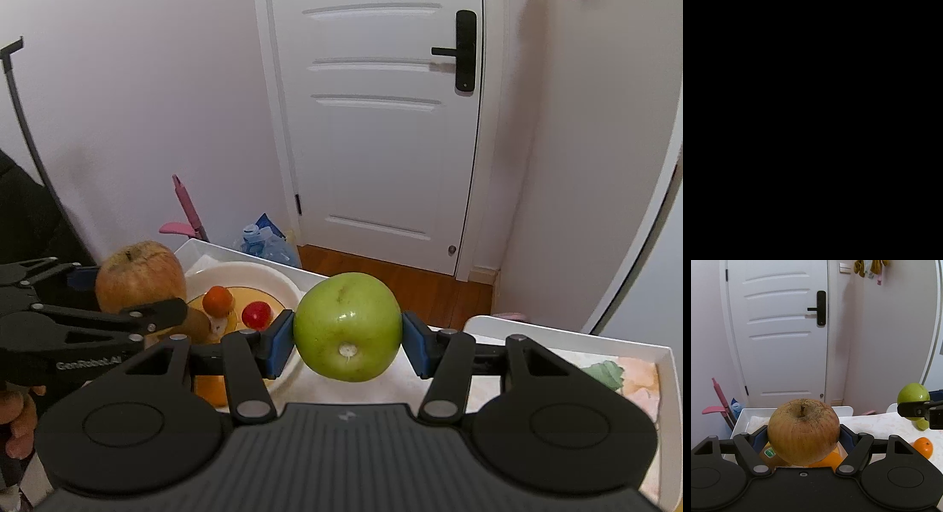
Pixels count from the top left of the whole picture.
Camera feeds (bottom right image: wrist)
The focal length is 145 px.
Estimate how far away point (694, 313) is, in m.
0.562
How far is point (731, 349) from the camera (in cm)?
108.2
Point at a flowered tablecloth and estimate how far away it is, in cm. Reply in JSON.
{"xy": [879, 426], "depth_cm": 32.2}
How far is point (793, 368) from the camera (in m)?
1.233
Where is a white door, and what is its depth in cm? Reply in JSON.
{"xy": [782, 337], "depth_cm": 106.7}
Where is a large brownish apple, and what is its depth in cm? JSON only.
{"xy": [803, 431], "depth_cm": 11.2}
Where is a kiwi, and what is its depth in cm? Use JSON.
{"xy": [770, 456], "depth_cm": 22.6}
